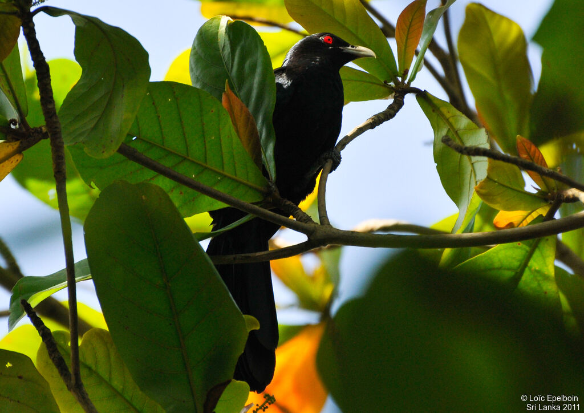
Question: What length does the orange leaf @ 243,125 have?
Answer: 0.104 m

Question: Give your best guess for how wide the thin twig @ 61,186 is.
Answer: 0.009 m

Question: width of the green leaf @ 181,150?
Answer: 0.143 m

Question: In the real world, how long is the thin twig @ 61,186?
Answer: 0.371 m

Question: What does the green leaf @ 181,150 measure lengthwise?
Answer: 0.213 m

